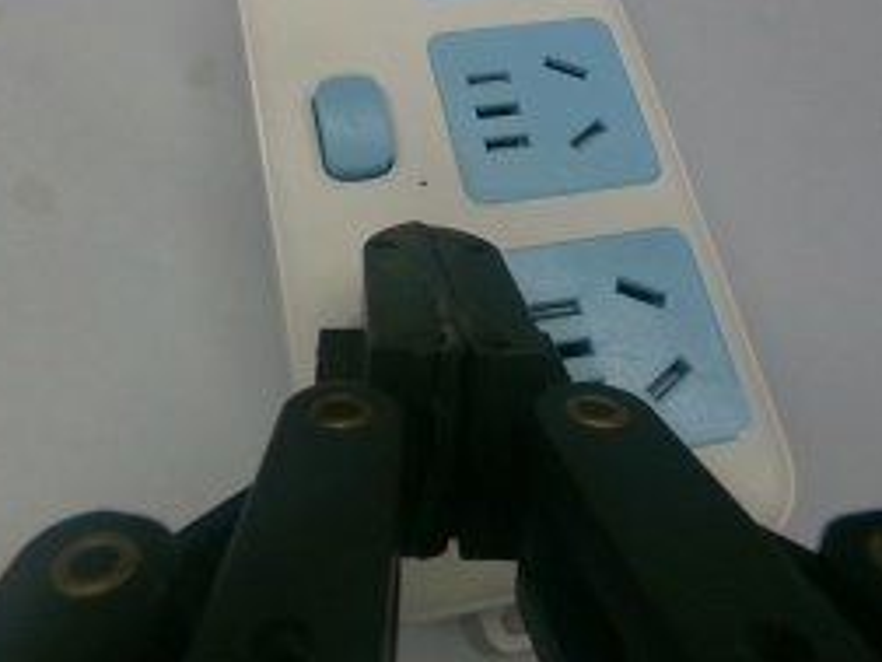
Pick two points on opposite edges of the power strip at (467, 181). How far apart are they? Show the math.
Physical span: about 6.9 cm
Endpoints: (271, 210), (677, 152)
Span in the image = sqrt((677 - 271)^2 + (210 - 152)^2) = 410 px
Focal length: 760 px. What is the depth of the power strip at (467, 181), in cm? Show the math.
Depth = focal length * physical span / span in the image = 760 * 6.9 / 410 = 12.8 cm
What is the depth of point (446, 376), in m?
0.077
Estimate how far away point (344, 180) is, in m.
0.122
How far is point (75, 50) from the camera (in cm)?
16.3
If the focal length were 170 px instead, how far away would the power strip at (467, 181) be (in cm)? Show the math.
Depth = focal length * physical span / span in the image = 170 * 6.9 / 410 = 2.9 cm
